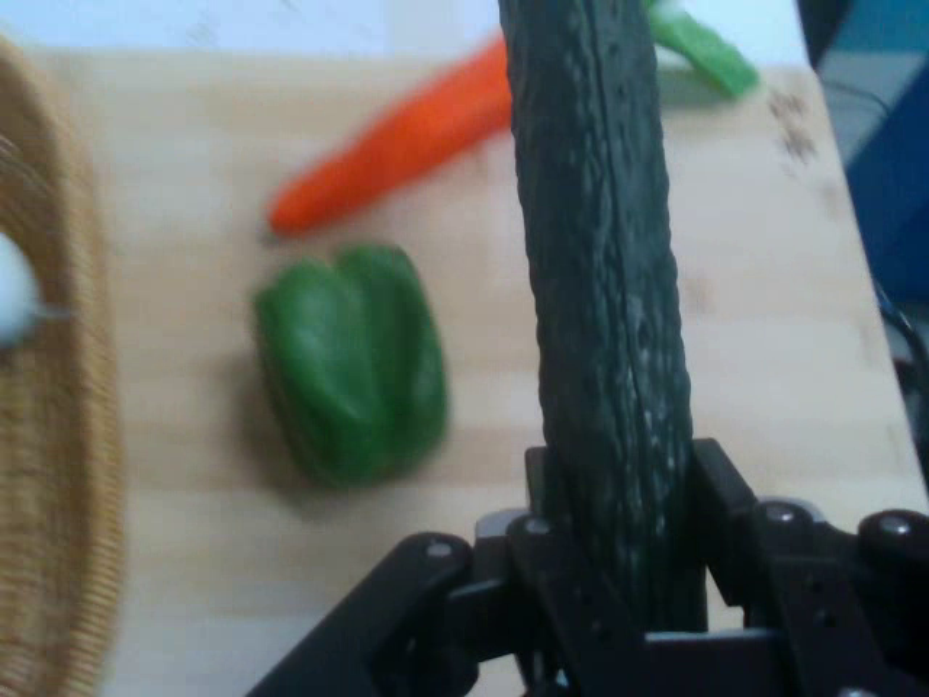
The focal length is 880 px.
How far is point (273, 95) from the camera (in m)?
0.429
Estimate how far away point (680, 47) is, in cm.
43.5
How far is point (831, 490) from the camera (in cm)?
37.9
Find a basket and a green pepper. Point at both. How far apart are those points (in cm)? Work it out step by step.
Basket: pixel (60, 442), depth: about 34.0 cm
Green pepper: pixel (350, 349), depth: about 31.8 cm
Difference in the image plane: about 11.9 cm
Depth difference = 34.0 - 31.8 = 2.2 cm
Total distance = sqrt(difference in the image plane^2 + depth difference^2) = sqrt(11.9^2 + 2.2^2) = 12.1 cm
